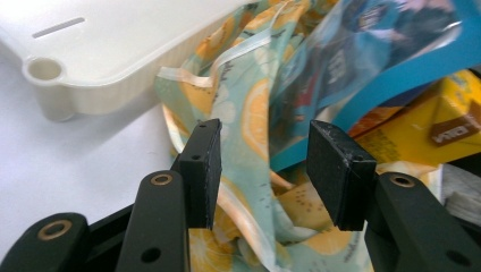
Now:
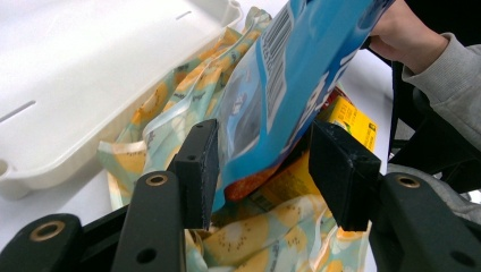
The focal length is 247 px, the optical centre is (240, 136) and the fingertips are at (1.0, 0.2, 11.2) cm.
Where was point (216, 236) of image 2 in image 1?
[293, 192]
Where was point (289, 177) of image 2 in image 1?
[378, 138]
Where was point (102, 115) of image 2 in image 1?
[155, 47]
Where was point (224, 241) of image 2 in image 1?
[303, 200]
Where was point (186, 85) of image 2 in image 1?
[258, 24]
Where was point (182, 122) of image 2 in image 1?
[265, 55]
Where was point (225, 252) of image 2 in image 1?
[303, 212]
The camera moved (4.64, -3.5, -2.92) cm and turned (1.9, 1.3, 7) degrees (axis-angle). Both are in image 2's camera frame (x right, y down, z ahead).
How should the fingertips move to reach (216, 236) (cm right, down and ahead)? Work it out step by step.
Same point in image 1: (293, 192)
Lens distortion: small
With the camera's turn undone = (293, 192) rotated by (-1.9, -1.3, -7) degrees = (294, 194)
Parallax in x = 294 - 216 = 78 px
Pixels from centre = 294 - 240 = 54 px
Depth = (focal length × move right - pixels from centre × move ahead) / parallax = (247 × 4.64 - 54 × (-2.92)) / 78 = (1146.08 - (-157.68)) / 78 = 1303.76 / 78 = 16.7 cm
Right of the camera = (x - centre x) × depth / focal length = (216 - 240) × 16.7 / 247 = -1.6 cm
Down from the camera = (y - centre y) × depth / focal length = (236 - 136) × 16.7 / 247 = 6.8 cm
From the fingertips = (right, down, depth) - fingertips = (-1.6, 6.8, 16.7) - (1.0, 0.2, 11.2) = (-2.6, 6.6, 5.5) cm
Between the fingers? no
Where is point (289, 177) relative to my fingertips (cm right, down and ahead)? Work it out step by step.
Same point in image 1: (378, 138)
Lens distortion: small
With the camera's turn undone = (378, 138) rotated by (-1.9, -1.3, -7) degrees = (370, 130)
Parallax in x = 370 - 289 = 81 px
Pixels from centre = 370 - 240 = 130 px
Depth = (focal length × move right - pixels from centre × move ahead) / parallax = (247 × 4.64 - 130 × (-2.92)) / 81 = (1146.08 - (-379.6)) / 81 = 1525.68 / 81 = 18.8 cm
Right of the camera = (x - centre x) × depth / focal length = (289 - 240) × 18.8 / 247 = 3.7 cm
Down from the camera = (y - centre y) × depth / focal length = (177 - 136) × 18.8 / 247 = 3.1 cm
From the fingertips = (right, down, depth) - fingertips = (3.7, 3.1, 18.8) - (1.0, 0.2, 11.2) = (2.7, 2.9, 7.6) cm
Between the fingers? no
